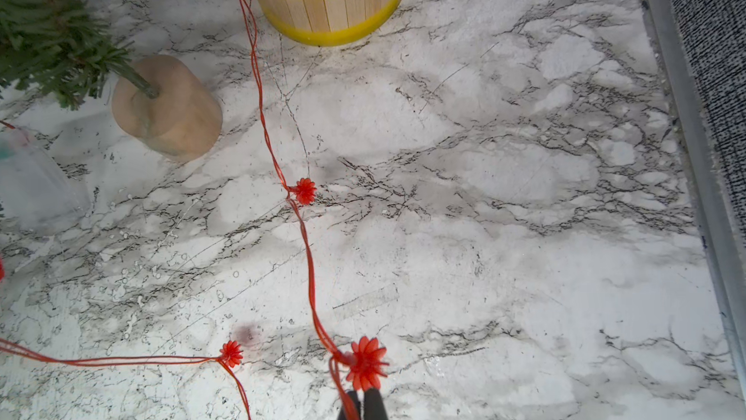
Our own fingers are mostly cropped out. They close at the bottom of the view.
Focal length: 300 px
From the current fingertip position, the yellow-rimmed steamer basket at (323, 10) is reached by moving 1 inch to the left, 5 inches up and 10 inches forward.
